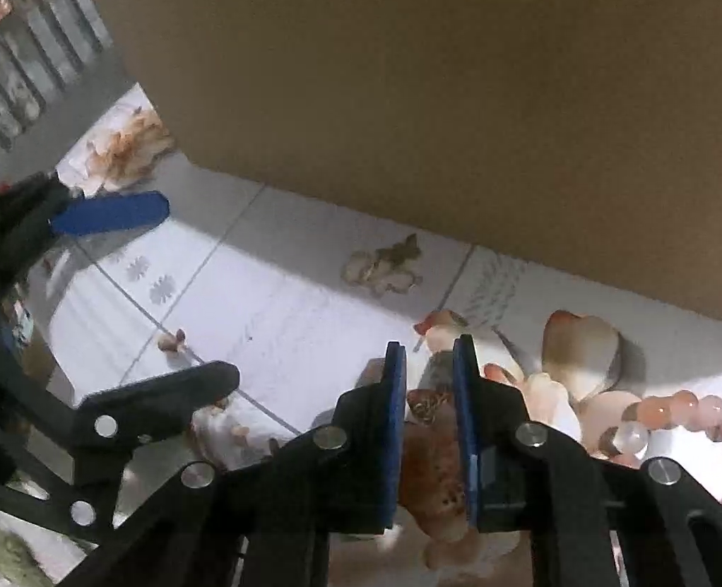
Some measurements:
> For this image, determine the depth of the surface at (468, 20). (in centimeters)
~6.7 centimeters.
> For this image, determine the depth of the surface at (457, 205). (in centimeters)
~12.8 centimeters.
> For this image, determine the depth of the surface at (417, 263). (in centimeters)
~15.0 centimeters.
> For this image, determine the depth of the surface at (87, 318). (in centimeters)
~18.5 centimeters.
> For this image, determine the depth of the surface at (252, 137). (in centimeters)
~15.5 centimeters.
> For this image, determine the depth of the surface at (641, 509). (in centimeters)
~6.1 centimeters.
